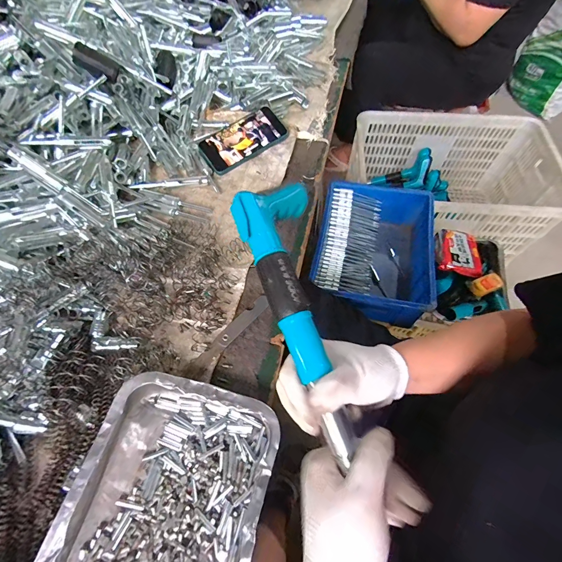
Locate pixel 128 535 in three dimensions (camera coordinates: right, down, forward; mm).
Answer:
(-149, 249, 291)

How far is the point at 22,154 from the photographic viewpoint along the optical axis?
417 millimetres

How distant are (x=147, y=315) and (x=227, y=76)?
50.9cm

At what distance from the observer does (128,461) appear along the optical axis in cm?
31.8

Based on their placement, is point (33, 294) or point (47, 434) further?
point (33, 294)

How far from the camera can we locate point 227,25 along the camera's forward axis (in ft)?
2.337

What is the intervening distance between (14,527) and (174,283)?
295 millimetres

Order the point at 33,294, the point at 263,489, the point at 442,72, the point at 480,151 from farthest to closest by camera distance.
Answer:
1. the point at 480,151
2. the point at 442,72
3. the point at 33,294
4. the point at 263,489

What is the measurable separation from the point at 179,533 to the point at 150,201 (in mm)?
447

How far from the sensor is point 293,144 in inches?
22.09

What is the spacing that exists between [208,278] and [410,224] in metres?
0.616

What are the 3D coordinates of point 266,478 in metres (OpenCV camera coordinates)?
(-0.015, 0.200, 0.301)

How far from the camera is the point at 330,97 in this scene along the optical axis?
25.18 inches

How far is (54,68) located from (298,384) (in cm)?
63.3

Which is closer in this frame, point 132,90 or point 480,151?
point 132,90

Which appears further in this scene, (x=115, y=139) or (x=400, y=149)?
(x=400, y=149)

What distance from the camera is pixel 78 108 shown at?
0.495m

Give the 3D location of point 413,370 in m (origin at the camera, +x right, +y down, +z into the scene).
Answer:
(0.134, 0.091, 0.301)

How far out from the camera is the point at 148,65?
535mm

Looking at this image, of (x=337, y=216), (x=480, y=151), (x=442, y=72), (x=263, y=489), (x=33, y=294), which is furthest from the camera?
(x=480, y=151)

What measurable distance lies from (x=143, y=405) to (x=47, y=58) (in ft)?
1.881

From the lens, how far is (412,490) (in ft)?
0.782

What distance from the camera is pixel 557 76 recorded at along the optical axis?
4.490ft
